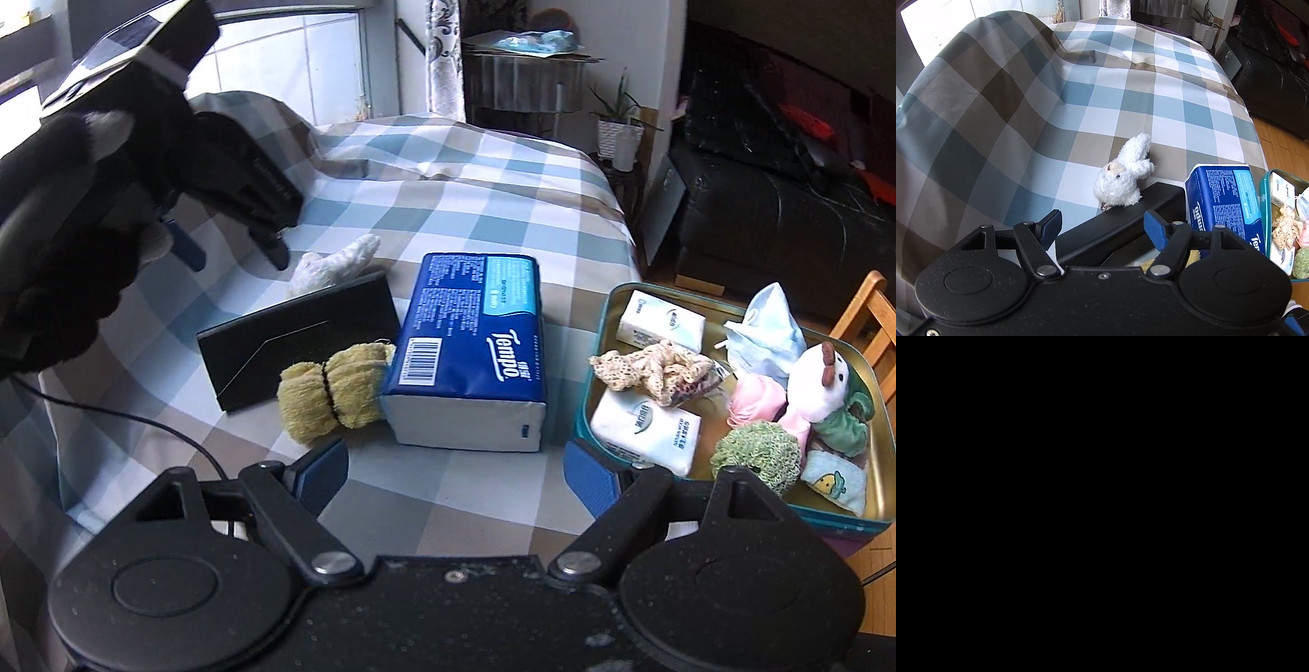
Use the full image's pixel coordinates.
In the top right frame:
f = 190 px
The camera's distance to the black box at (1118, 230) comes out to 7.4 inches.
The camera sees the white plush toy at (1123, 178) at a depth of 8.6 inches.
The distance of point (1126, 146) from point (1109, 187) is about 2.3 inches.
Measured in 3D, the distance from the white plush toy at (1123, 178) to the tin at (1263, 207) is 9.5 inches.
